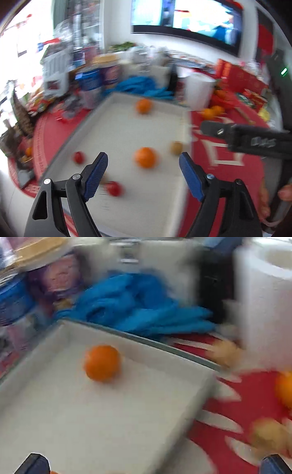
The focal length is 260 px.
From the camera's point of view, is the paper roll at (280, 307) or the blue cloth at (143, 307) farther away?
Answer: the blue cloth
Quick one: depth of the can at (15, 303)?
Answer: 10.6in
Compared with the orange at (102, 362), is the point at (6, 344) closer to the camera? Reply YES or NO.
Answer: NO
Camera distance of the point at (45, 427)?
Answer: 9.0in
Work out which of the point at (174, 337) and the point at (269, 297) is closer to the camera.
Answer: the point at (269, 297)
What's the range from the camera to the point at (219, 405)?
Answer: 8.1in
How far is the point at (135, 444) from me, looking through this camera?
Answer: 7.7in
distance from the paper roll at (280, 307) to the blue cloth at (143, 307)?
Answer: 6.0in
